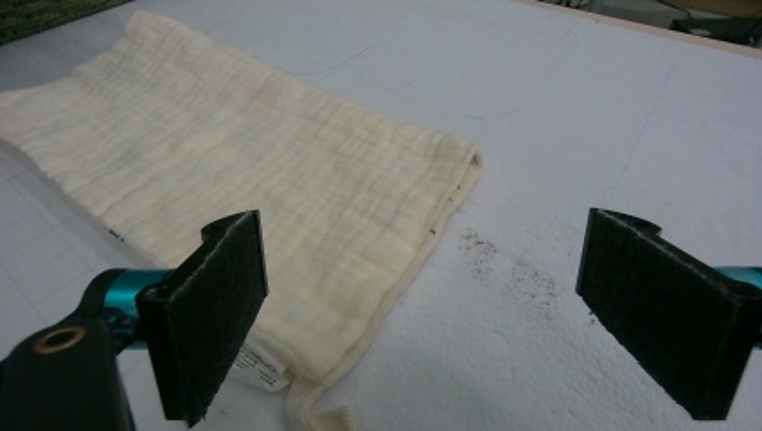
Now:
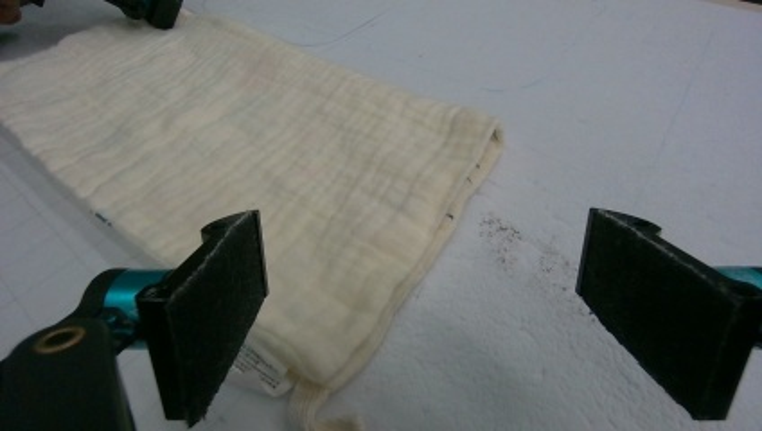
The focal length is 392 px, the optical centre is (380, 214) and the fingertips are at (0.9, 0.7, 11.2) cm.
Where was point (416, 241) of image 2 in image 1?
[402, 254]
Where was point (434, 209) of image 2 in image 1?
[418, 225]
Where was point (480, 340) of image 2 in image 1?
[457, 341]
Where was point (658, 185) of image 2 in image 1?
[620, 204]
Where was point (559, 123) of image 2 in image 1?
[533, 148]
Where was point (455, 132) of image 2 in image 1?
[439, 156]
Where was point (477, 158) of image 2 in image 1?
[458, 180]
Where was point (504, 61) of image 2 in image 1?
[484, 92]
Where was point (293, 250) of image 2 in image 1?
[291, 263]
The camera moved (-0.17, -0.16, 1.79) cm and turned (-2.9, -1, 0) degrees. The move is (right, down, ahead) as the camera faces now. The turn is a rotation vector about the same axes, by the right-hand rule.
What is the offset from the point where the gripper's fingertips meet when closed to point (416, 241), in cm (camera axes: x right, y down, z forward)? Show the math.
In image 1: (402, 254)
Lens distortion: small
With the camera's turn undone = (402, 254) rotated by (2.9, 1, 0) degrees = (409, 234)
Disparity in x = 409 - 416 = -7 px, too small to triangulate
Depth: about 15.9 cm
Right of the camera = (x - centre x) * depth / focal length = (416 - 380) * 15.9 / 392 = 1.5 cm
Down from the camera = (y - centre y) * depth / focal length = (241 - 214) * 15.9 / 392 = 1.1 cm
Offset = (right, down, depth) - fingertips = (1.5, 1.1, 15.9) - (0.9, 0.7, 11.2) = (0.6, 0.4, 4.7) cm
Would the fingertips close on that exact spot? no
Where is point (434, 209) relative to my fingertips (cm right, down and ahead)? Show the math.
In image 1: (418, 225)
Lens distortion: small
With the camera's turn undone = (418, 225) rotated by (2.9, 1, 0) degrees = (425, 205)
Disparity in x = 425 - 434 = -9 px, too small to triangulate
Depth: about 17.0 cm
Right of the camera = (x - centre x) * depth / focal length = (434 - 380) * 17.0 / 392 = 2.3 cm
Down from the camera = (y - centre y) * depth / focal length = (209 - 214) * 17.0 / 392 = -0.2 cm
Offset = (right, down, depth) - fingertips = (2.3, -0.2, 17.0) - (0.9, 0.7, 11.2) = (1.4, -0.9, 5.8) cm
Would the fingertips close on that exact spot? no
